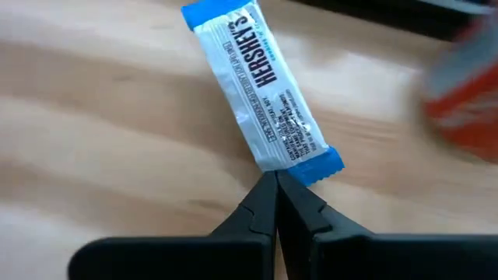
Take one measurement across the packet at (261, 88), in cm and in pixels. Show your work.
Physical size ≈ 2.7 cm
Edge pixels: (230, 105), (290, 73)
Size in the image = √((290 - 230)² + (105 - 73)²) = 68 px
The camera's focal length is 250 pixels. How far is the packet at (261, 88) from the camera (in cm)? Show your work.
Depth = focal length × physical size / size in the image = 250 × 2.7 / 68 = 9.9 cm
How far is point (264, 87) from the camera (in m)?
0.10
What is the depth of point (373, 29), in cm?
13.8
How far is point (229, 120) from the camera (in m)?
0.12
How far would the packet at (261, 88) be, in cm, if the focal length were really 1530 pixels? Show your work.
Depth = focal length × physical size / size in the image = 1530 × 2.7 / 68 = 60.8 cm
